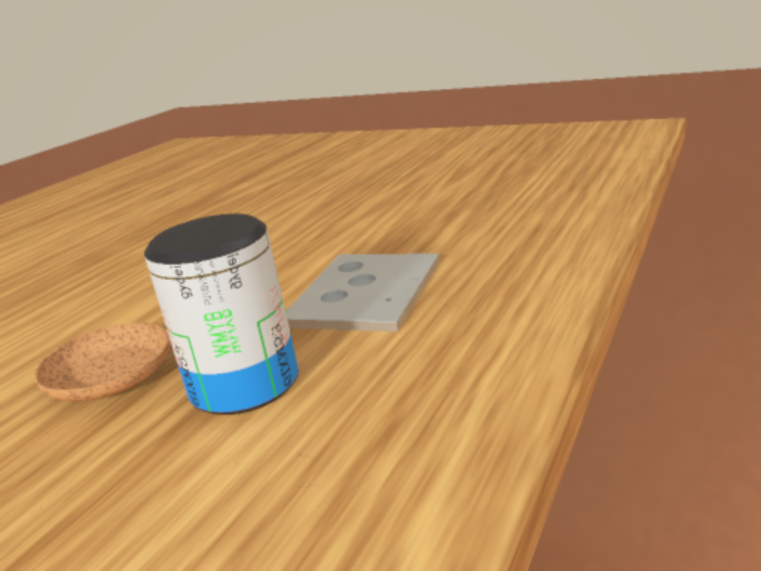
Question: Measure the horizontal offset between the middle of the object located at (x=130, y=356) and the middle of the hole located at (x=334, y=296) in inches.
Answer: 7

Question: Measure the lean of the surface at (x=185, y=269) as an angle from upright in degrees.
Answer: 2

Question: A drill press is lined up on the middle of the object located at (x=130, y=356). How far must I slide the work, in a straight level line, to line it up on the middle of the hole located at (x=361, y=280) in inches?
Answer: 8

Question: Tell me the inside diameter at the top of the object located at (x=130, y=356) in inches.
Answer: 4

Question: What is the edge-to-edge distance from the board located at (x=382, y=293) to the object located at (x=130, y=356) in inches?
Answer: 3

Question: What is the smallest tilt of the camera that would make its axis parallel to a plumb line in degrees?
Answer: 66

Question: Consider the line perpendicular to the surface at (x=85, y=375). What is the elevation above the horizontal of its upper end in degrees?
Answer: 90

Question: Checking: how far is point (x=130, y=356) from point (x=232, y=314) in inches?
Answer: 6

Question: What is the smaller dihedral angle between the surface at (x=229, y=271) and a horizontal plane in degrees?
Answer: 90

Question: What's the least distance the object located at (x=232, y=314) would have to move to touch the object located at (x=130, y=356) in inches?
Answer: 1

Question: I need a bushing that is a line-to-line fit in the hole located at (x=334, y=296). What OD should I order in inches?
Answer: 1

